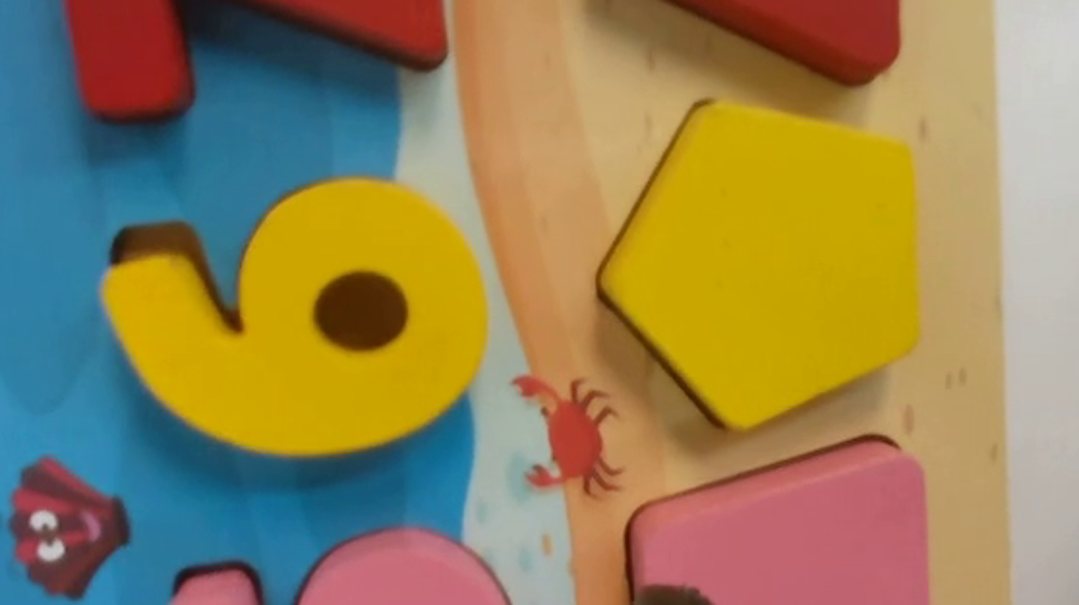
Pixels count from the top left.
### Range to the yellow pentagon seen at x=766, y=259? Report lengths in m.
0.13 m.

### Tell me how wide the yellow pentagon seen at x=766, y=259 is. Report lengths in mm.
34 mm.

